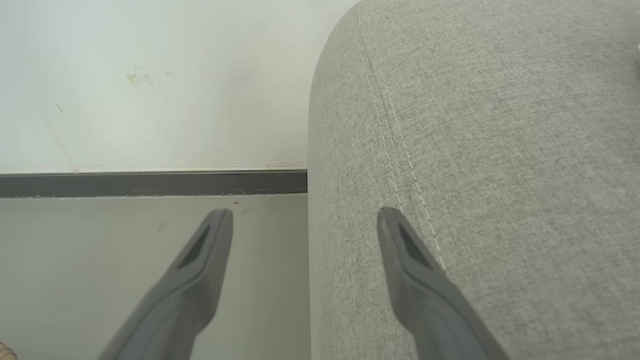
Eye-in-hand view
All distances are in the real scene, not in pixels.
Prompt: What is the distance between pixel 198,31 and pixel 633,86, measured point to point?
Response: 43.2 cm

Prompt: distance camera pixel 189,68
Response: 48.0 cm

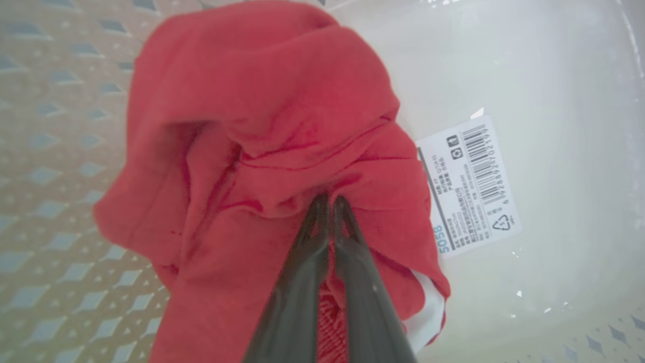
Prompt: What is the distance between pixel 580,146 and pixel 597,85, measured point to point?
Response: 3.5 cm

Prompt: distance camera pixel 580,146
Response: 13.3 cm

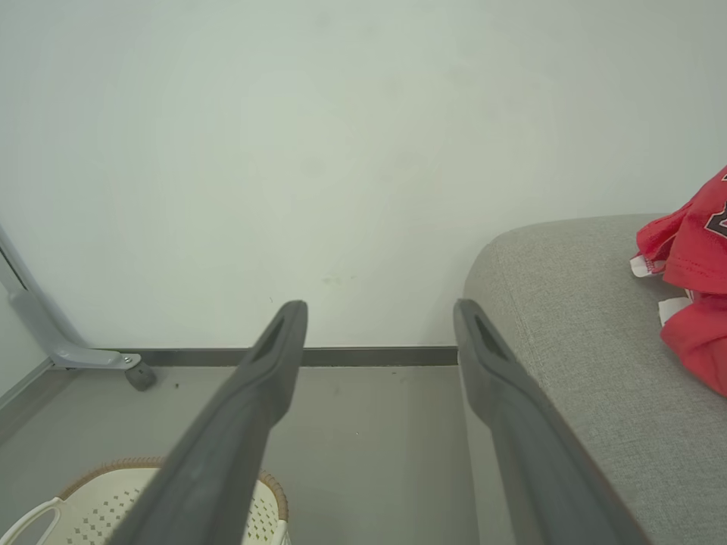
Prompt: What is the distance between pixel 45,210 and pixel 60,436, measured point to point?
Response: 43.4 cm

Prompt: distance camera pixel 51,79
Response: 59.4 cm

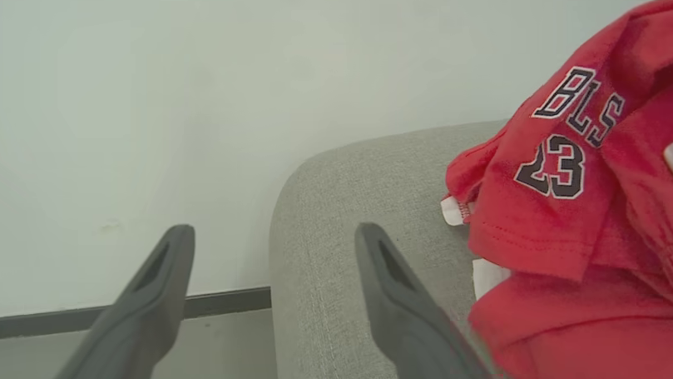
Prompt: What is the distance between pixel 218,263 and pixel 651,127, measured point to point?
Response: 56.5 cm

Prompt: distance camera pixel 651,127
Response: 18.3 cm

